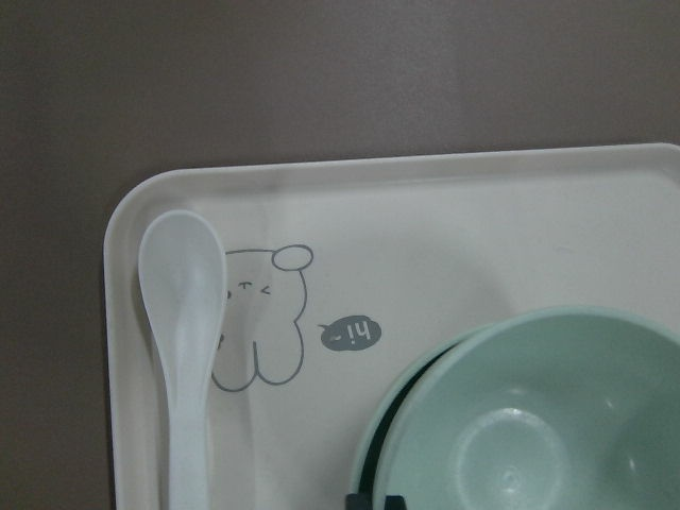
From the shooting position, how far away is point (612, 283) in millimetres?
253

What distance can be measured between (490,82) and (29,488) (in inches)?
11.20

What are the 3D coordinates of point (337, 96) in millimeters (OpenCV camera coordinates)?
(-2, -80, 245)

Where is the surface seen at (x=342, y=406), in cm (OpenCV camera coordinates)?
(0.1, 6.8, 22.5)

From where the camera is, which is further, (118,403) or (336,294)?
(336,294)

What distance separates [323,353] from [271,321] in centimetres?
2.8

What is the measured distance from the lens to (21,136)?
0.221m

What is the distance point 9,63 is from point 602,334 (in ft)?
0.907

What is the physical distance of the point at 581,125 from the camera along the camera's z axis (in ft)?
0.864

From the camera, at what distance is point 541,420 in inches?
8.08

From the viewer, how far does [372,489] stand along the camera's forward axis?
19.1cm

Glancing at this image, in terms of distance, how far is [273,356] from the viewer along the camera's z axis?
0.223m

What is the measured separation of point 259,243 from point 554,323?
129mm

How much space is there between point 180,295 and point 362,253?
0.278 ft

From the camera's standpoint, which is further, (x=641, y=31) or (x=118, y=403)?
(x=641, y=31)

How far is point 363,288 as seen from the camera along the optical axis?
234 mm

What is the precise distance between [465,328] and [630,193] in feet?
0.386

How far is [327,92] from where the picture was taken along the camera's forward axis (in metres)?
0.245

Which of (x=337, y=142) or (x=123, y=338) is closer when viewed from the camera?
(x=123, y=338)

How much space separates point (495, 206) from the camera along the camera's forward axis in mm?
249

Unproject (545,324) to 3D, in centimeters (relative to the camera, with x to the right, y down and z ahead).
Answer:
(7.4, 2.4, 17.8)

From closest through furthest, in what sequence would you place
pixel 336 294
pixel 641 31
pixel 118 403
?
pixel 118 403 < pixel 336 294 < pixel 641 31

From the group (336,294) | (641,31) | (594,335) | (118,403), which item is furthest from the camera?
(641,31)
